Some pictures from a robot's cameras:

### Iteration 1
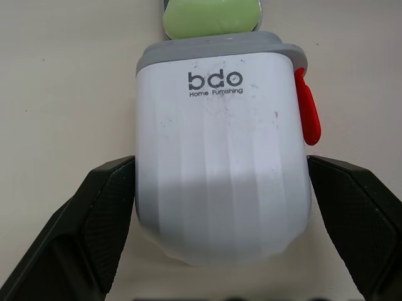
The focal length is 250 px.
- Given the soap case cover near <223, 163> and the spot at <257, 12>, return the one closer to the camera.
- The soap case cover near <223, 163>
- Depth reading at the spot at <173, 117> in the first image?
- ~8.6 centimetres

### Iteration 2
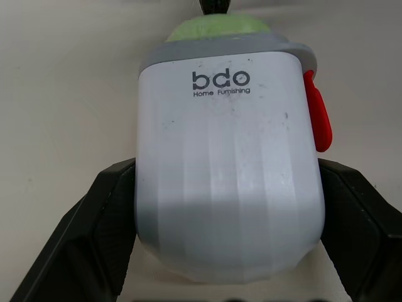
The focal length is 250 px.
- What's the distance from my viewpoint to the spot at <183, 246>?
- ~7.0 centimetres
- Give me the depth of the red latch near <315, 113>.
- ~9.1 centimetres

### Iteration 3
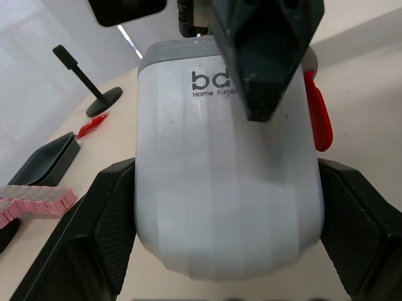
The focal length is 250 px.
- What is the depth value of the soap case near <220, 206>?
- ~6.9 centimetres

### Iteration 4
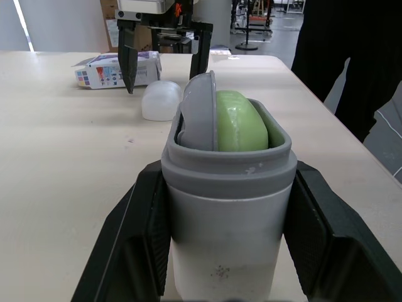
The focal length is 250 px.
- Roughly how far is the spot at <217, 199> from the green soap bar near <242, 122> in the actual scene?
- ~2.4 centimetres

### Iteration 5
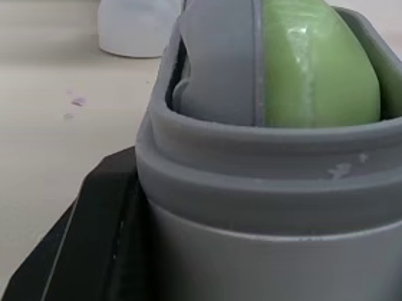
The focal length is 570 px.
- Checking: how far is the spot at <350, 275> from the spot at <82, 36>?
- ~22.6 centimetres
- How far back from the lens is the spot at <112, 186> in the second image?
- ~7.2 centimetres
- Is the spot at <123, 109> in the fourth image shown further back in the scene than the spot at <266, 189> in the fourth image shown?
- Yes
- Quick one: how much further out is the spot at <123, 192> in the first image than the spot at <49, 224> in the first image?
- ~2.1 centimetres
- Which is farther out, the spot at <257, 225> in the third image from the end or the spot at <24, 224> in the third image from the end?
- The spot at <24, 224> in the third image from the end
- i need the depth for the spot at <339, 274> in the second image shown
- ~7.3 centimetres
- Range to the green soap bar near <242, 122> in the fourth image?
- ~7.4 centimetres
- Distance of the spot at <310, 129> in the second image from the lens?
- ~8.1 centimetres
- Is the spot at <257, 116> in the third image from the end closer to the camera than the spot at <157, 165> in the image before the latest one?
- Yes
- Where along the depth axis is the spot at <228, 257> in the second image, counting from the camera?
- ~6.8 centimetres
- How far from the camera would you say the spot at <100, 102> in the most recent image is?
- ~21.7 centimetres
